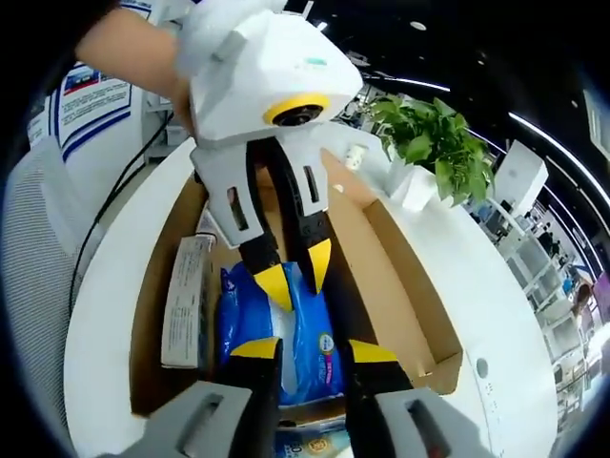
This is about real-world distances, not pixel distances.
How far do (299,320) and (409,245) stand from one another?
0.216m

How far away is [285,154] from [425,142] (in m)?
0.354

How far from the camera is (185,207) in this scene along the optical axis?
182 millimetres

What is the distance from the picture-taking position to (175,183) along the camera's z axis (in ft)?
1.035

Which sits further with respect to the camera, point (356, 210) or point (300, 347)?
point (356, 210)

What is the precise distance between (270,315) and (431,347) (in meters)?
0.209

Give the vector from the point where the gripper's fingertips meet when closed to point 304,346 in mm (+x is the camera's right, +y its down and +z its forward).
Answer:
(-18, 16, 4)

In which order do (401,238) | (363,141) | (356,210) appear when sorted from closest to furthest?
1. (401,238)
2. (356,210)
3. (363,141)

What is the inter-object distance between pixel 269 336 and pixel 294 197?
0.321 ft

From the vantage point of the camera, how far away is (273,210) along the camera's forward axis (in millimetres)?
309

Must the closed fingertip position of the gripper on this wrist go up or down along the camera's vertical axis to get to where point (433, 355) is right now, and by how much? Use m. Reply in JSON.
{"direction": "down", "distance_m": 0.083}

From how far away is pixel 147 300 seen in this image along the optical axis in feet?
0.317

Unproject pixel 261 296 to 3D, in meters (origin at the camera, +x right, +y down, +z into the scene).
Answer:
(-0.041, 0.039, 0.153)

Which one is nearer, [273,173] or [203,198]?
[273,173]

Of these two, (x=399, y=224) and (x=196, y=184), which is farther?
(x=399, y=224)

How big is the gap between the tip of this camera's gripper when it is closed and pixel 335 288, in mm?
48

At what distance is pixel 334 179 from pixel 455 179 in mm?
321

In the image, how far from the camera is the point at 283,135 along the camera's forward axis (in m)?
0.111

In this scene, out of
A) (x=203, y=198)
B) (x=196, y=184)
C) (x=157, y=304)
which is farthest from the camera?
(x=203, y=198)

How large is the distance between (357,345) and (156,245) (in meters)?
0.155

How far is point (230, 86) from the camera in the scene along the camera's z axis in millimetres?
46

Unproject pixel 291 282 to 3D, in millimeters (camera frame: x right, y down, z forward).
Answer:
(-18, 29, 160)

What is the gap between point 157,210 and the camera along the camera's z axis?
25.4 cm

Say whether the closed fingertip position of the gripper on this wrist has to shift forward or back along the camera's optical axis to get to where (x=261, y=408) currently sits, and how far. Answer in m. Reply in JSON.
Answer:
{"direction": "back", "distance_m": 0.077}

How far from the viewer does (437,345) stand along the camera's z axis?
199 mm

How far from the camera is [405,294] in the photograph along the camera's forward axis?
0.850ft

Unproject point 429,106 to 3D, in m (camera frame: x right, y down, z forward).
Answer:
(0.241, -0.293, 0.291)
